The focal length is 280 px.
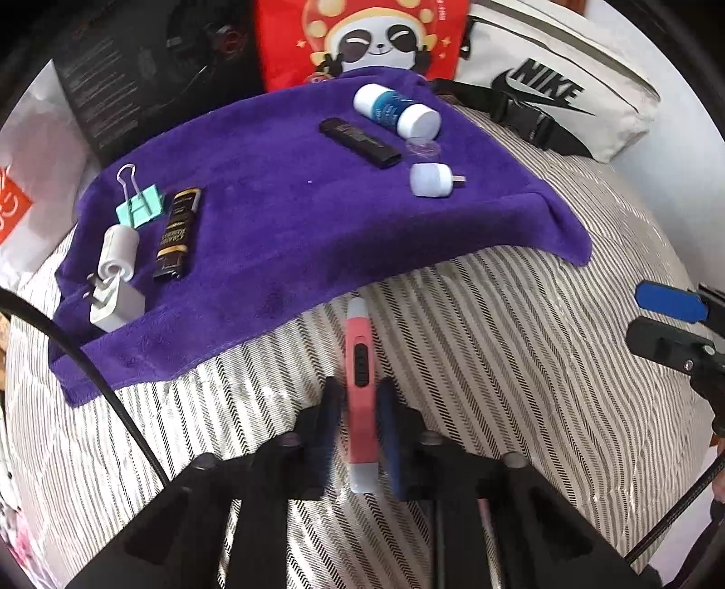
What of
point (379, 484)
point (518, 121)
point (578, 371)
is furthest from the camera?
point (518, 121)

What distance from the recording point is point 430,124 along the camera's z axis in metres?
0.190

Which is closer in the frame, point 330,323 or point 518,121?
point 330,323

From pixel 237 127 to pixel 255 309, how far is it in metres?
0.197

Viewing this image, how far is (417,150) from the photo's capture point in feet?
0.577

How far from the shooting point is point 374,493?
0.100 meters

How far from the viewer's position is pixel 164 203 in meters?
0.175

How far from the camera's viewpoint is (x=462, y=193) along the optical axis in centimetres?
17.9

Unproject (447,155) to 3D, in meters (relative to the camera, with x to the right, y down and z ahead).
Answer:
(0.069, -0.115, 0.201)

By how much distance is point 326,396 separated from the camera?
4.05 inches

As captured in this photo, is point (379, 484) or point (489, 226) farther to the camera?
point (489, 226)

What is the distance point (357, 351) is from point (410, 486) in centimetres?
6.6

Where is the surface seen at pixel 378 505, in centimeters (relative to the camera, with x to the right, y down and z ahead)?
(0.7, 9.3, 9.7)

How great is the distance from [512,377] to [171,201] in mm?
265

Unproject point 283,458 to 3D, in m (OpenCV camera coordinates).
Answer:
(-0.022, 0.046, 0.066)

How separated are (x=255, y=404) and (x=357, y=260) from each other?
83 millimetres

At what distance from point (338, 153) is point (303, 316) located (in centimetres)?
13.5

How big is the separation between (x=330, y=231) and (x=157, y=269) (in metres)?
0.110

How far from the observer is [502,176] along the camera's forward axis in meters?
0.165

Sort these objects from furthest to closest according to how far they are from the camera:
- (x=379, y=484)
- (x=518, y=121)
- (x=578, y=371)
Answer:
(x=518, y=121) > (x=578, y=371) > (x=379, y=484)

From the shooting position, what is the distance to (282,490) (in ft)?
0.178

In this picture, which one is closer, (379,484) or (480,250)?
(379,484)

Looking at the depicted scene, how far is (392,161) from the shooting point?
18.4cm
